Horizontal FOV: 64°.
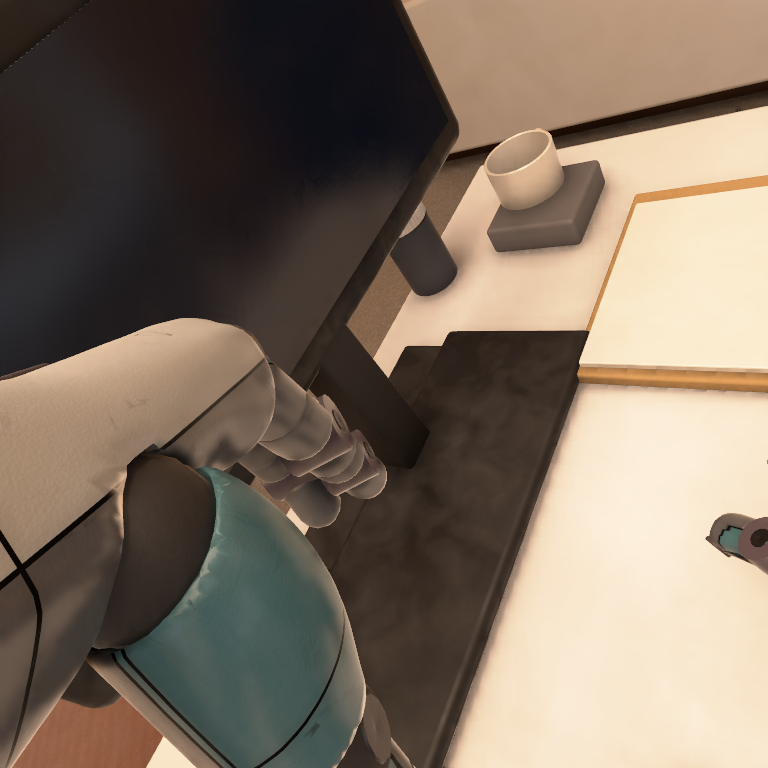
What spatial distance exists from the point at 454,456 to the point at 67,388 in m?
0.540

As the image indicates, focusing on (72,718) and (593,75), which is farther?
(593,75)

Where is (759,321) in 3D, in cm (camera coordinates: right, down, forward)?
(32.8, -5.5, 53.3)

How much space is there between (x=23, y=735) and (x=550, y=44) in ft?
7.162

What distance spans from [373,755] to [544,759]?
38.9 cm

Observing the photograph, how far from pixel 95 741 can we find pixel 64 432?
115.0 centimetres

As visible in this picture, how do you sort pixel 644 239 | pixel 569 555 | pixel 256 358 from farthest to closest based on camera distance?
pixel 644 239, pixel 569 555, pixel 256 358

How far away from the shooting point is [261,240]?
458 mm

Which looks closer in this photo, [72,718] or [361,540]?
[361,540]

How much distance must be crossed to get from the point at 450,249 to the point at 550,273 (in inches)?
7.37

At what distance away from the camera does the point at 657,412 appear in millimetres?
554

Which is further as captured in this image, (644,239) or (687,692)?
(644,239)

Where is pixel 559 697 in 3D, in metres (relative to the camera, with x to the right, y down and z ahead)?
(0.129, 0.230, 0.448)

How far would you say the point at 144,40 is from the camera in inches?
15.00

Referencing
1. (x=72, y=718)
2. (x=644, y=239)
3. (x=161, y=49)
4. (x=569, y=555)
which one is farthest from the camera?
(x=72, y=718)

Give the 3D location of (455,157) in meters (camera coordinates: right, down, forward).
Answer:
(0.306, -0.969, 2.607)

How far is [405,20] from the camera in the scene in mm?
585

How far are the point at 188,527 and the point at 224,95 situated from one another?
0.411 metres

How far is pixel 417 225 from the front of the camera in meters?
0.765

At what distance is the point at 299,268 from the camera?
1.601 feet

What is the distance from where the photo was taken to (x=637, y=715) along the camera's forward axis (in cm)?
41.7

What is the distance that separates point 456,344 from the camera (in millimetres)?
718

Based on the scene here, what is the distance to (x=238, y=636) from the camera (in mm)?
92
